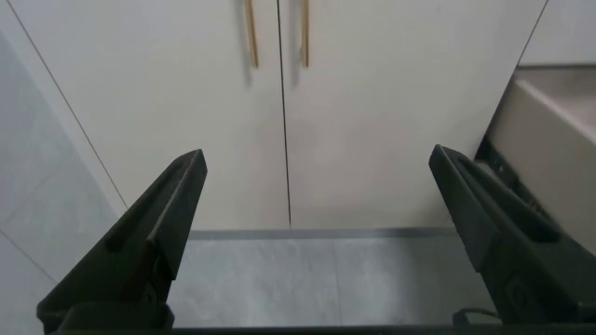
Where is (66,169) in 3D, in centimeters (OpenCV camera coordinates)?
(-44.2, 0.2, 58.0)

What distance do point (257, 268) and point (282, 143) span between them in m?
0.386

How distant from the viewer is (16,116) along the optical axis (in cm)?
48.4

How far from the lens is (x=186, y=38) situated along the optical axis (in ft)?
1.515

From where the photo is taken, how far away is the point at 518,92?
53.0cm

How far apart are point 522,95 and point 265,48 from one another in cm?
45.4

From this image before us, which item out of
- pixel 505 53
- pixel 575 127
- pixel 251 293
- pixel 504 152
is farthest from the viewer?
pixel 251 293

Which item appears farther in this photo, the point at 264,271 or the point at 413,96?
the point at 264,271

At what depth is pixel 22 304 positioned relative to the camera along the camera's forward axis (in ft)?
1.639

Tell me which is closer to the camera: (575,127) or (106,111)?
(575,127)

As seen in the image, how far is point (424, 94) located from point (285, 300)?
564 mm

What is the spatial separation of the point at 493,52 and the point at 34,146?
2.592 ft

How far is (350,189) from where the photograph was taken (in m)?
0.689

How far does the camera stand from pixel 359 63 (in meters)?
0.495

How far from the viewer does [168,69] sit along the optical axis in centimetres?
49.3

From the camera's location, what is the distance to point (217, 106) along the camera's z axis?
1.776ft

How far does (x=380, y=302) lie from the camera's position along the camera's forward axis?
2.408ft

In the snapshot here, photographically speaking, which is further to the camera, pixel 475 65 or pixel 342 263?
pixel 342 263

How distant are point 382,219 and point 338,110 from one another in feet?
1.138

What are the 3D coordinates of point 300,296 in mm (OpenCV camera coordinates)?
(15, 318, 749)

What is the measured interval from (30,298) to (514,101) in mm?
923

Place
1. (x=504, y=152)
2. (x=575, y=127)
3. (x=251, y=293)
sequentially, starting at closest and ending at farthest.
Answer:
1. (x=575, y=127)
2. (x=504, y=152)
3. (x=251, y=293)

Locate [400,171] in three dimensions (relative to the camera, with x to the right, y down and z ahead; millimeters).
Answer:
(233, 5, 658)
